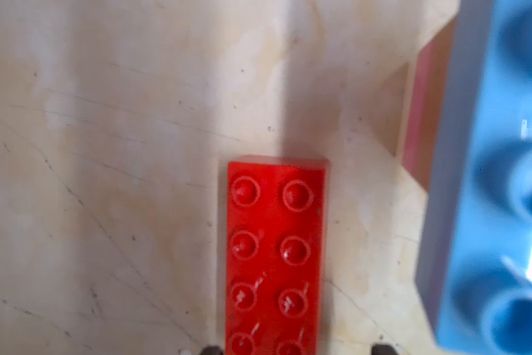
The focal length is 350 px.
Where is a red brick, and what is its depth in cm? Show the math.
Position in the image: (270, 264)
Edge pixels: (225, 260), (321, 265)
Size in the image = sqrt((321 - 225)^2 + (265 - 260)^2) = 96 px
True size: about 3.2 cm
Distance from the camera = focal length * true size / size in the image = 350 * 3.2 / 96 = 11.7 cm
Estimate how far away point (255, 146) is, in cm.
12.8
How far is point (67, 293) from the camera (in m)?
0.151
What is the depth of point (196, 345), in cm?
14.3
